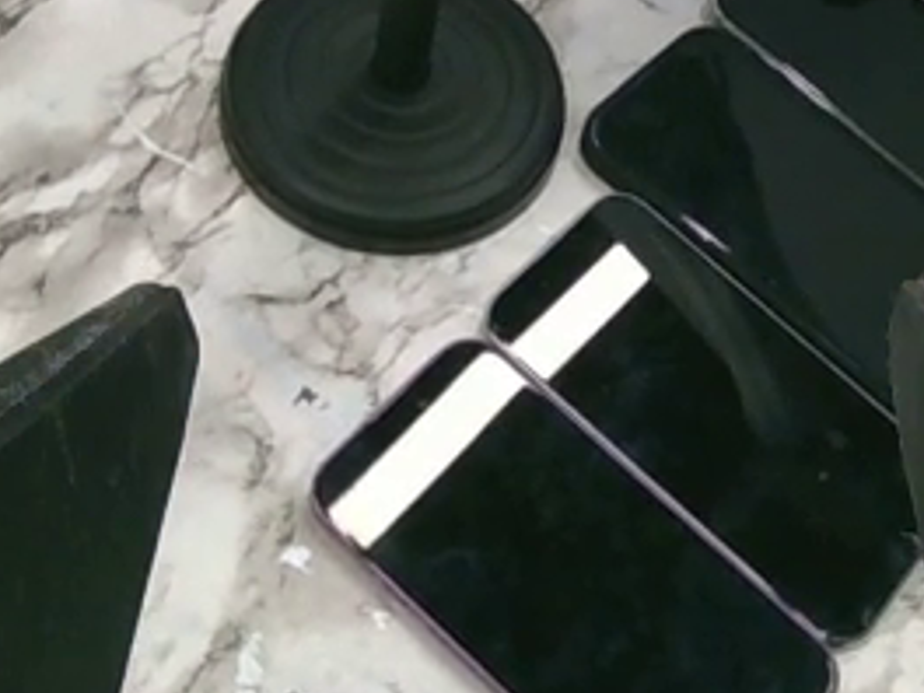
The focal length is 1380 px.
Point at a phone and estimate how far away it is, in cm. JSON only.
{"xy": [540, 554], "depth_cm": 37.9}
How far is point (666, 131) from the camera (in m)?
0.462
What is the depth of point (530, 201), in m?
0.447
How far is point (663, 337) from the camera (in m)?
0.422
